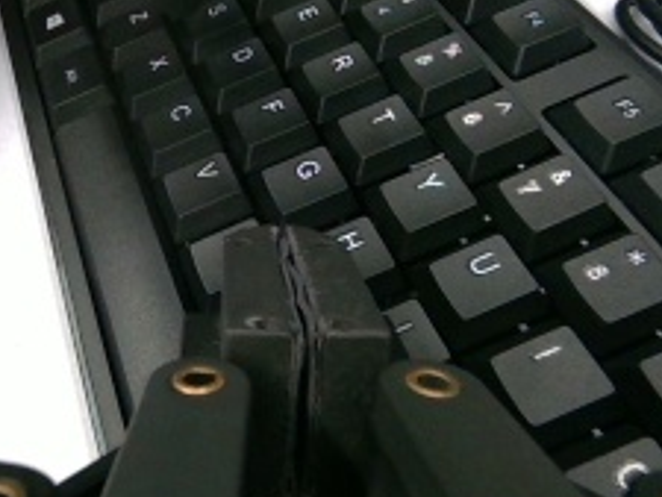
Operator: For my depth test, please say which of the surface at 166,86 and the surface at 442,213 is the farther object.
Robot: Between the surface at 166,86 and the surface at 442,213, the one lying at greater depth is the surface at 166,86.
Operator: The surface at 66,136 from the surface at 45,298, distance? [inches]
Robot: The distance from the surface at 66,136 to the surface at 45,298 is 1.5 inches.
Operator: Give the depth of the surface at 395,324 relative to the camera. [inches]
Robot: The distance from the camera to the surface at 395,324 is 4.5 inches.
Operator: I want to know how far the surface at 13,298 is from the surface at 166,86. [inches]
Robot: Going straight from the surface at 13,298 to the surface at 166,86 covers 2.4 inches.
